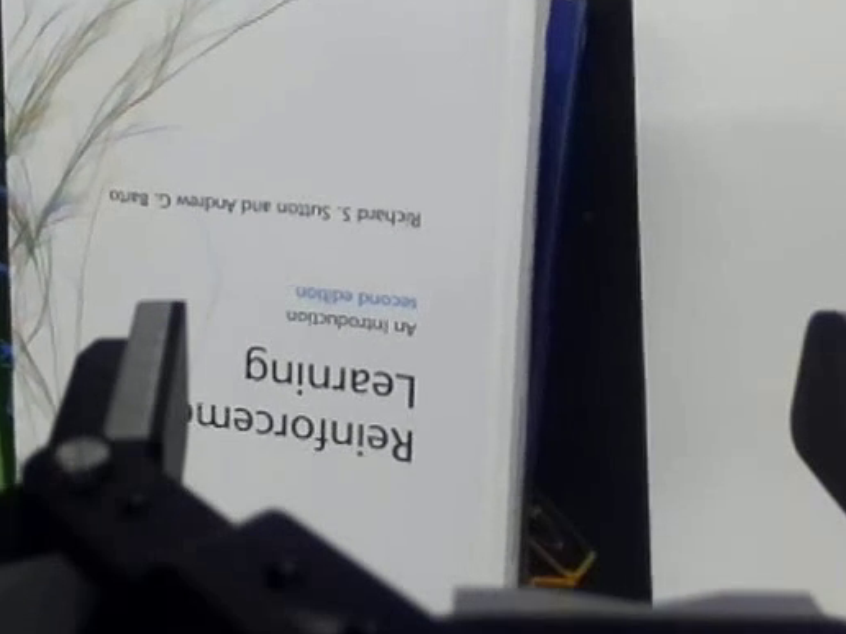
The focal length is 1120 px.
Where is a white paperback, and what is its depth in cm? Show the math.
Pixel: (274, 131)
Opposite edges: (12, 290), (529, 298)
Size in the image = sqrt((529 - 12)^2 + (298 - 290)^2) = 517 px
Actual size: about 18.5 cm
Depth = focal length * actual size / size in the image = 1120 * 18.5 / 517 = 40.1 cm
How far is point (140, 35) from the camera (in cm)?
38.1
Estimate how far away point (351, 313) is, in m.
0.375
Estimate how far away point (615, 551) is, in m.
0.491
